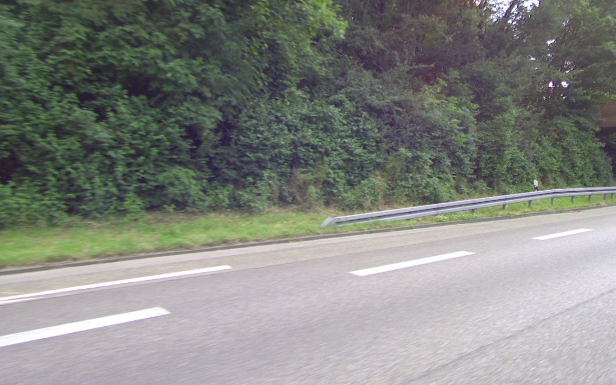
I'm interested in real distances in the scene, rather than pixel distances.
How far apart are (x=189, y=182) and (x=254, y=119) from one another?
2.57m

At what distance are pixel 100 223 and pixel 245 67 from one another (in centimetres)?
525

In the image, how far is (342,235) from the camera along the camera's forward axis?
35.8ft

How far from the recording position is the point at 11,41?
952 centimetres

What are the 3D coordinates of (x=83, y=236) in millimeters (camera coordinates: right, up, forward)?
(-3974, -746, 8508)

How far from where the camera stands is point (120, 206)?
34.4 feet

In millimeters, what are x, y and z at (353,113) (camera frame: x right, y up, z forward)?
(1583, 2626, 16287)

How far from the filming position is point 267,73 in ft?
50.2

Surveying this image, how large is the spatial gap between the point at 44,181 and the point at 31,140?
2.75 feet

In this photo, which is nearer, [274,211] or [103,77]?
[103,77]

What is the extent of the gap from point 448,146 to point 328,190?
695 centimetres

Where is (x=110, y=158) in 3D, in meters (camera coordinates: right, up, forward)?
(-4.30, 0.72, 10.39)

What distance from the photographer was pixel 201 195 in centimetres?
1198

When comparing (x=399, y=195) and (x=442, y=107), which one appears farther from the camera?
(x=442, y=107)

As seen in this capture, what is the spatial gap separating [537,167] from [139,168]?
19.9 metres

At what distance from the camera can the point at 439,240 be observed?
10.3 meters

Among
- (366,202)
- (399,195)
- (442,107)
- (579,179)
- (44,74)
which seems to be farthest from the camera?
(579,179)

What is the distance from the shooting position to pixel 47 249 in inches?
297

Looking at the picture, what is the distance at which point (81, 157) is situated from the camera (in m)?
9.90

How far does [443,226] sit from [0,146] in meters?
10.4

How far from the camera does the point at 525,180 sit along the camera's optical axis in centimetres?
2298

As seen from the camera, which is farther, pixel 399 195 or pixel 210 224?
pixel 399 195

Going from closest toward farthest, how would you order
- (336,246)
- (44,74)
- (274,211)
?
(336,246)
(44,74)
(274,211)
